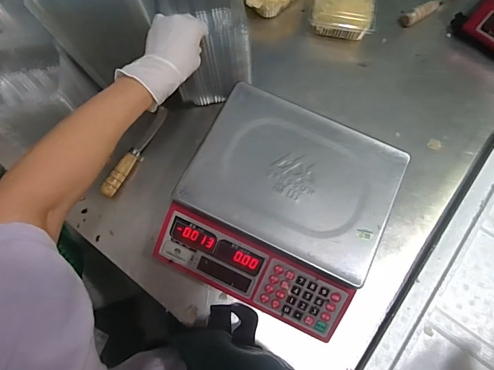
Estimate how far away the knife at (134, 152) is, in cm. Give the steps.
Edge pixels: (166, 109), (104, 195)
Real span across the view ≈ 19.5 cm
Span in pixels = √((166 − 104)² + (195 − 109)²) = 106 px
Focal length ≈ 350 px
Depth = focal length × real span / span in pixels = 350 × 19.5 / 106 = 64.4 cm
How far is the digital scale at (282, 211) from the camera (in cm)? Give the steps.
Edge pixels: (188, 163), (374, 257)
Real span across the view ≈ 32.4 cm
Span in pixels = √((374 − 188)² + (257 − 163)²) = 208 px
Depth = focal length × real span / span in pixels = 350 × 32.4 / 208 = 54.5 cm
